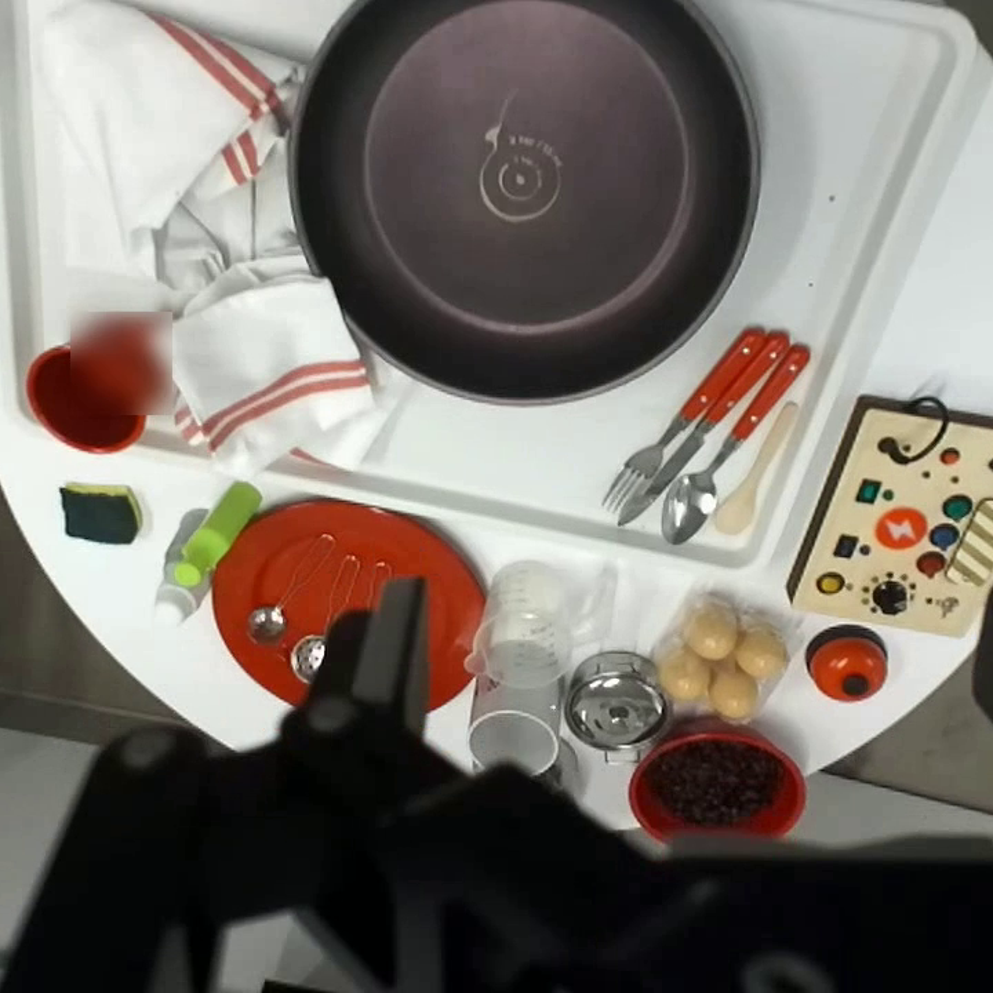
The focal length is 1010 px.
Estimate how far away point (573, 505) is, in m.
0.855
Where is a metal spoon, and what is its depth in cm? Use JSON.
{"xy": [770, 393], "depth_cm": 77.5}
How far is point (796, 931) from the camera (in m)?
0.079
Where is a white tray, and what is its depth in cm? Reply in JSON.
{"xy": [825, 166], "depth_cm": 69.4}
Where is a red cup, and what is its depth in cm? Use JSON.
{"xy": [87, 415], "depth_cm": 79.4}
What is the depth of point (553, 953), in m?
0.080
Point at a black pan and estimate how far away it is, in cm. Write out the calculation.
Pixel: (522, 277)
Edge pixels: (291, 202), (753, 202)
Apparent size = 753 - 291 = 462 px
Actual size ≈ 31.2 cm
Distance from the camera = focal length × actual size / apparent size = 1010 × 31.2 / 462 = 68.2 cm
